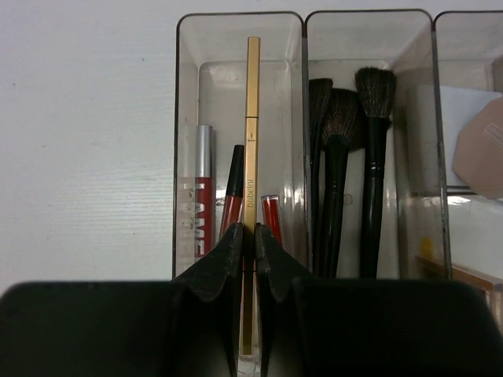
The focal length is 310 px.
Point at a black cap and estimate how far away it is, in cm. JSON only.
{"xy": [236, 173], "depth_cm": 21.9}
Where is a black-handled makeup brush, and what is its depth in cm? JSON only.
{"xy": [376, 84], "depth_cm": 22.8}
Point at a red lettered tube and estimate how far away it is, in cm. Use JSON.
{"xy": [203, 220], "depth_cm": 22.4}
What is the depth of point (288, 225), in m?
0.236
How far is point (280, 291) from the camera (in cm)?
6.8
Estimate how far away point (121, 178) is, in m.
0.243
